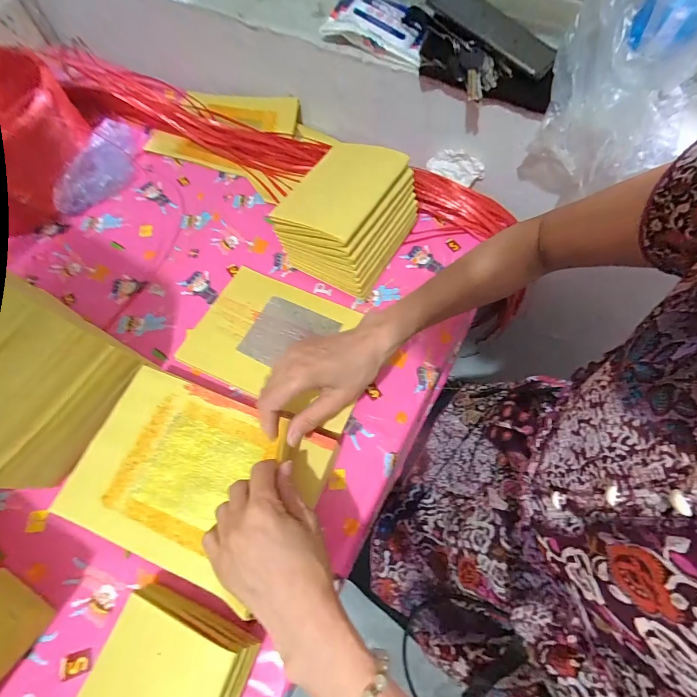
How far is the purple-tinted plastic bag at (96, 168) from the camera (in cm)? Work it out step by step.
Edge pixels: (130, 126), (63, 218)
Physical size ≈ 18.2 cm
Size in the image = √((130 - 63)² + (218 - 126)²) = 114 px
Focal length ≈ 370 px
Distance from the camera = focal length × physical size / size in the image = 370 × 18.2 / 114 = 59.1 cm
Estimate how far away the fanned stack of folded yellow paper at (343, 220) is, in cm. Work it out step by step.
Edge pixels: (389, 148), (307, 274)
Physical size ≈ 20.0 cm
Size in the image = √((389 - 307)² + (274 - 148)²) = 150 px
Distance from the camera = focal length × physical size / size in the image = 370 × 20.0 / 150 = 49.3 cm
